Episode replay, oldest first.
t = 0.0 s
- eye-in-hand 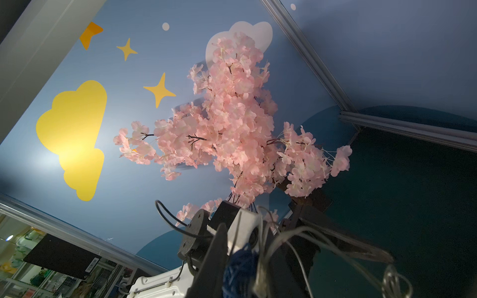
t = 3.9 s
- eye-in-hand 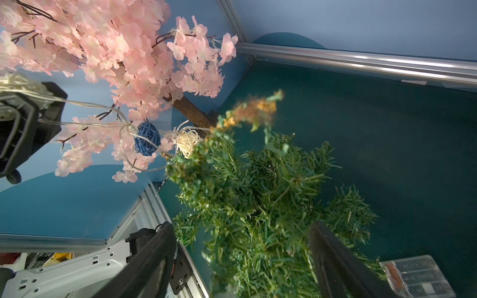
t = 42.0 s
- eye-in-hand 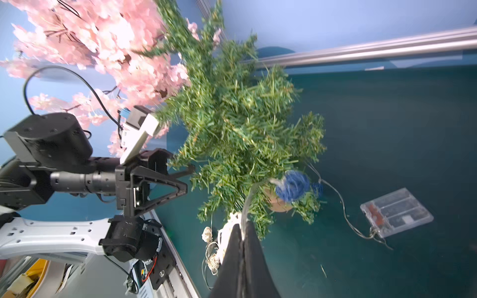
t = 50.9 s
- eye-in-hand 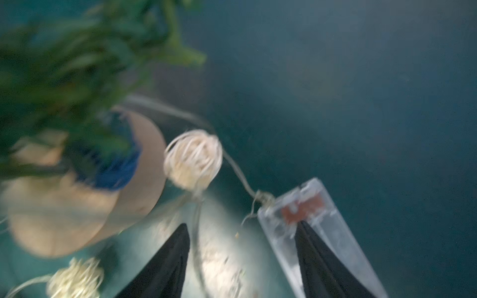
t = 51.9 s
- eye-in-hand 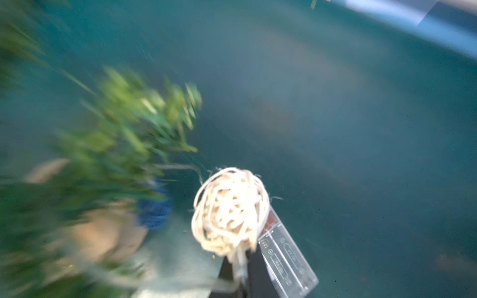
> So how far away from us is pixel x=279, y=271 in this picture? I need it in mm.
171
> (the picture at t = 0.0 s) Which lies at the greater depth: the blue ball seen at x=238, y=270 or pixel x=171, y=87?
pixel x=171, y=87
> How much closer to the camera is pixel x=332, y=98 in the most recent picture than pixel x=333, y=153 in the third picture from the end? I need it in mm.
176
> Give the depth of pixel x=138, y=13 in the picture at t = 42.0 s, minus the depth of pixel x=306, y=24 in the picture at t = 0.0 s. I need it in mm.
-97
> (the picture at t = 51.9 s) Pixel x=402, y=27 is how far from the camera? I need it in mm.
276
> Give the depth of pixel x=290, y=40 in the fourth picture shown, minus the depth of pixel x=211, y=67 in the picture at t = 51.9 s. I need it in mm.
-96
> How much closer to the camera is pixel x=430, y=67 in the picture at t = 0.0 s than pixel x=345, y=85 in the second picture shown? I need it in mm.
163
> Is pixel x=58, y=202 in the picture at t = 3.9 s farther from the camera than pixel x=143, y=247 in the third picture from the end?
Yes
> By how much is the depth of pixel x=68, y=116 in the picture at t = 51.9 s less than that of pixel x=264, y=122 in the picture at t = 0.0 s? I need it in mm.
172
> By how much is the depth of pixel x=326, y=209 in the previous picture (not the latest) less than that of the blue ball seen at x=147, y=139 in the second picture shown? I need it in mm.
275
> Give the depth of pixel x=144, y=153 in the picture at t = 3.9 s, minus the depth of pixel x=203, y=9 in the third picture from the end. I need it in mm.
-319
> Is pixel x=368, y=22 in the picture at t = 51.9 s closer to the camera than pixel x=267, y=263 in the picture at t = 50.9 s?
No
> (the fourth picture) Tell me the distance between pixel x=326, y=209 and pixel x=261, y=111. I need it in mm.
90
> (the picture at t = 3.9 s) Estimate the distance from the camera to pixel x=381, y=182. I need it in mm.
376
